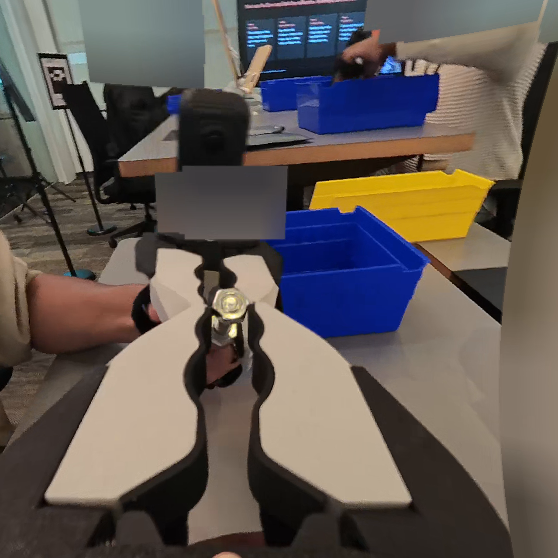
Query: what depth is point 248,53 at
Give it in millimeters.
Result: about 3578 mm
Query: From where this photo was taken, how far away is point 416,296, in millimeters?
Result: about 554 mm
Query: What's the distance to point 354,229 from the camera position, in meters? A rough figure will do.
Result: about 0.60 m
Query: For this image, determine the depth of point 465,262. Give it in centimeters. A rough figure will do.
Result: about 66 cm
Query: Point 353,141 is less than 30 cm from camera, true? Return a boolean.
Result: false
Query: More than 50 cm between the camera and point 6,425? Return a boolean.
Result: false
